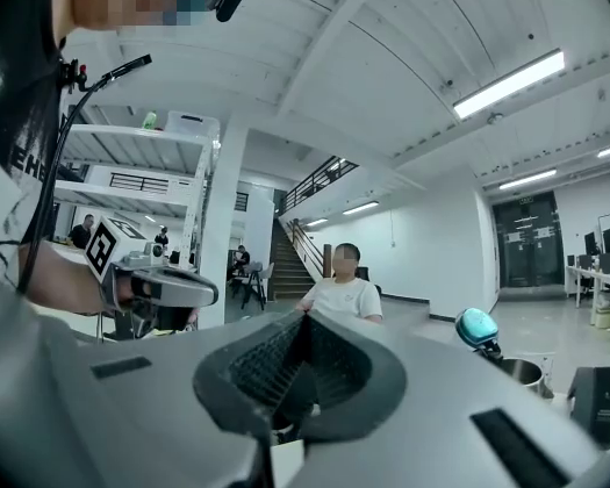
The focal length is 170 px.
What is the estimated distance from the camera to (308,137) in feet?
6.231

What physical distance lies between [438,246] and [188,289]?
3.896 metres

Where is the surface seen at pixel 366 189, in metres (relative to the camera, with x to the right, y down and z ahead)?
(1.385, -1.201, 3.681)

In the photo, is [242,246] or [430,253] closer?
[430,253]

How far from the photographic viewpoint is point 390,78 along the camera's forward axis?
1.176 m

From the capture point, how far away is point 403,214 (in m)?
3.671

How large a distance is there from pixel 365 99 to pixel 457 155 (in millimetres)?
2017

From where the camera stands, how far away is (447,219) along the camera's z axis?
2775 millimetres

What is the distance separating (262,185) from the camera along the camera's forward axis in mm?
7824

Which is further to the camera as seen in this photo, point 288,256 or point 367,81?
point 288,256

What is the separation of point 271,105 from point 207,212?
146.6 cm

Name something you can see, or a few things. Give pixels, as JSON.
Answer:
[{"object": "kettle", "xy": [519, 371]}]

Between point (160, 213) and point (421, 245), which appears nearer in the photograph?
point (160, 213)

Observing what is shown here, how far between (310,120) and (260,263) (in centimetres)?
282.8

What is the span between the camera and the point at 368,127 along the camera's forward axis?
1.951 meters

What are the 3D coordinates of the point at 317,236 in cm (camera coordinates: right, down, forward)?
(44.7, -26.2, 613.6)

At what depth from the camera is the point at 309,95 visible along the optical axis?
5.044 feet

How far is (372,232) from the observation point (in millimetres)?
4497
